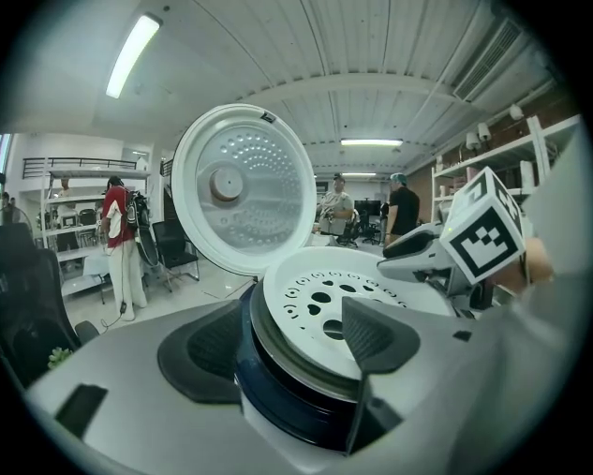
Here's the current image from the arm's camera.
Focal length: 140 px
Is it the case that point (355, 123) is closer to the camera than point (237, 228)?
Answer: No.
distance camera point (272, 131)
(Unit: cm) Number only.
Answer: 20.7
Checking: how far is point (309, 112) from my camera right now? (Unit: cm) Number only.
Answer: 199.6
